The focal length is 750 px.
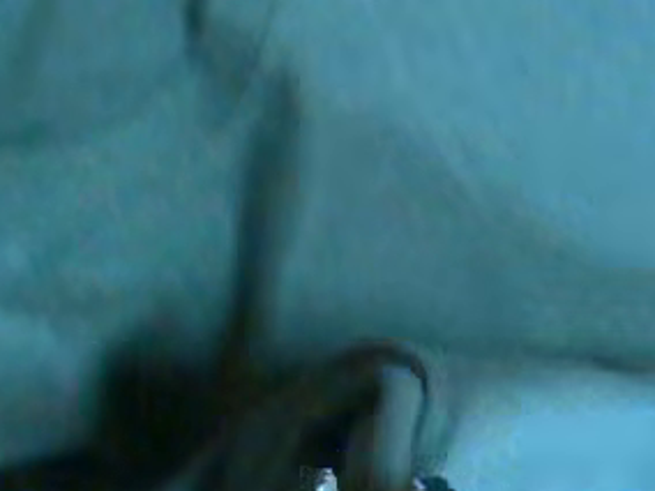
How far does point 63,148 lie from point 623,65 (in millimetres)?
207

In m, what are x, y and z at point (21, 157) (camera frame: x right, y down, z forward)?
(-0.075, -0.022, 0.191)

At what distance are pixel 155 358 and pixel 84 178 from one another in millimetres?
52

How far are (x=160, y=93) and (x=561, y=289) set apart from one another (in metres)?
0.161

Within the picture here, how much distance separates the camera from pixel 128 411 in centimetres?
20.5

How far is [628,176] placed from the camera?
28.7cm

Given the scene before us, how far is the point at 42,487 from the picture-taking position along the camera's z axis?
0.195 metres

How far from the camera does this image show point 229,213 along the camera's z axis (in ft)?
0.710

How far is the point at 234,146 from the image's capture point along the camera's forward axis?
216 millimetres

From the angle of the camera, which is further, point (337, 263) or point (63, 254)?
point (337, 263)

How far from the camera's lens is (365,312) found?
0.237 m

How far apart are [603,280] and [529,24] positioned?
0.333 feet

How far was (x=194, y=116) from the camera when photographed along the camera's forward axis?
211 millimetres

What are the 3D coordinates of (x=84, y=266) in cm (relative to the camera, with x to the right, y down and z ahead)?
(-6.3, 0.5, 19.9)

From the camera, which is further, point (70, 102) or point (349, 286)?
point (349, 286)

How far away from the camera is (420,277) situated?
0.247 metres

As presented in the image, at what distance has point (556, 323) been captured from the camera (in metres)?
0.276

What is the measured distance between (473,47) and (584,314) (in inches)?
4.33

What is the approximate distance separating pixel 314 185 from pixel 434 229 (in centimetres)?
4.7

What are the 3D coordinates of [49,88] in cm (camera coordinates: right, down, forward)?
(-6.9, -3.9, 19.0)

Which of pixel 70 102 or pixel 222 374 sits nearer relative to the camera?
pixel 70 102
